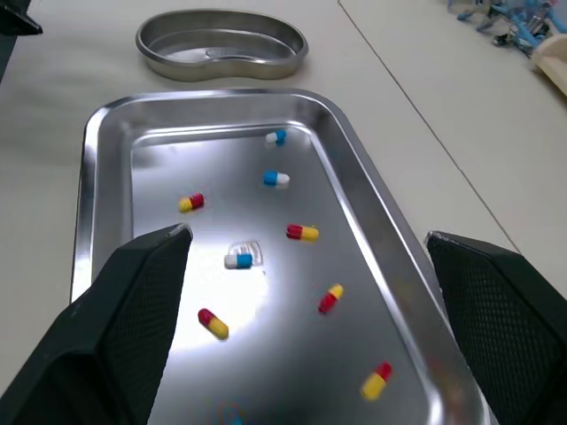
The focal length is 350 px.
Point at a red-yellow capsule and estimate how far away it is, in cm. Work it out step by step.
Position in the image: (375, 384)
Edges: (366, 399), (387, 363)
Apparent size = √((387 - 366)² + (399 - 363)²) = 42 px
Real size ≈ 2.4 cm
Depth = focal length · real size / apparent size = 350 · 2.4 / 42 = 20.0 cm
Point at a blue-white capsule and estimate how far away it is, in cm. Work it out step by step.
Position in the image: (233, 260)
Edges: (224, 262), (251, 260)
Apparent size = √((251 - 224)² + (262 - 260)²) = 27 px
Real size ≈ 1.8 cm
Depth = focal length · real size / apparent size = 350 · 1.8 / 27 = 23.3 cm
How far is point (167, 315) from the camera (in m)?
0.081
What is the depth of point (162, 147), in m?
0.282
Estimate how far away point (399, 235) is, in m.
0.235
